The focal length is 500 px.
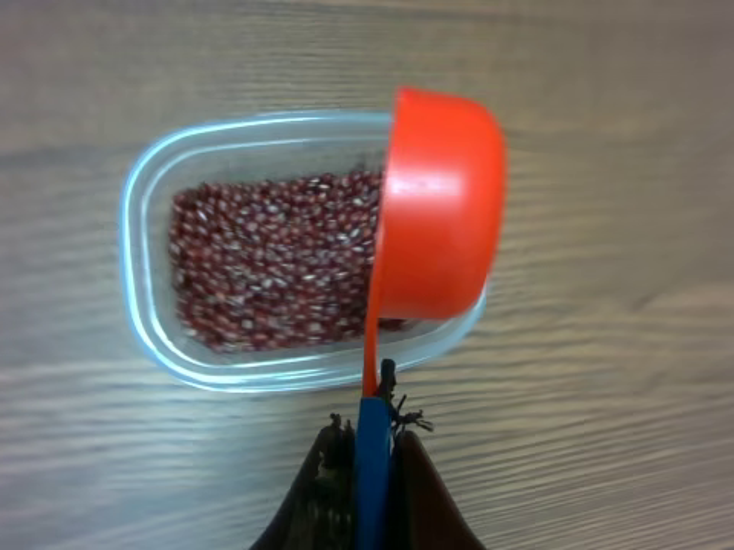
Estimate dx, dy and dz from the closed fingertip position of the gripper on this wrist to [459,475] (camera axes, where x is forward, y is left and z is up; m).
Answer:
(0.193, -0.051, -0.083)

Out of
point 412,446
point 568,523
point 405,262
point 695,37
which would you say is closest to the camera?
point 412,446

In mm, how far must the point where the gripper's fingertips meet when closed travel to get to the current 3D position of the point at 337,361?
125

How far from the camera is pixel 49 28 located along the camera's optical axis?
28.5cm

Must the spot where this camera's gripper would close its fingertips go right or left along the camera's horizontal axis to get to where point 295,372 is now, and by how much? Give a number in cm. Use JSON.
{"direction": "left", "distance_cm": 3.3}

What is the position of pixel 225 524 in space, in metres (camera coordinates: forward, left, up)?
(0.265, 0.075, -0.133)

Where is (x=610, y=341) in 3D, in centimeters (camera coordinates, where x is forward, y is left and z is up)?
(31.6, -15.9, -4.3)

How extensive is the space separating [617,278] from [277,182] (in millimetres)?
228

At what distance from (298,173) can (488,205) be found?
16.2 cm

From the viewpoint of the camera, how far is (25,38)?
282 millimetres

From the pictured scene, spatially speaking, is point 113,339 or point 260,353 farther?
point 113,339

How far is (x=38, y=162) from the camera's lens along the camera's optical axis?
27.4 centimetres

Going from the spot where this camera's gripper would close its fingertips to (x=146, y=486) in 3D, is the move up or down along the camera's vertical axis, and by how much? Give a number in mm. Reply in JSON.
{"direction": "down", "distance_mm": 76}

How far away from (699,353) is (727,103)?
7.53 inches

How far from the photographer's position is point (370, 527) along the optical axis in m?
0.066

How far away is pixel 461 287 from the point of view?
0.385 feet

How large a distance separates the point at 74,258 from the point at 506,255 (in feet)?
0.819

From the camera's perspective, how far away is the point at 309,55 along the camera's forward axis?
0.309 metres

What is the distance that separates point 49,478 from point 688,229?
0.417 metres

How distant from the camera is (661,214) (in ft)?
1.103

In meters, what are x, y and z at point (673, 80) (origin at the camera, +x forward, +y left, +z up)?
(0.355, -0.226, 0.144)

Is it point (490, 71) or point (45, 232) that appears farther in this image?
point (490, 71)

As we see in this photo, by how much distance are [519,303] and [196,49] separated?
249mm

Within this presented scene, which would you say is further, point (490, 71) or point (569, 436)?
point (490, 71)

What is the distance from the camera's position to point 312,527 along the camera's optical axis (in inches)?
2.31

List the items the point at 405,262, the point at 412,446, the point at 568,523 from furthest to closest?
the point at 568,523
the point at 405,262
the point at 412,446

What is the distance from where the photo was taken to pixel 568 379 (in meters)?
0.308
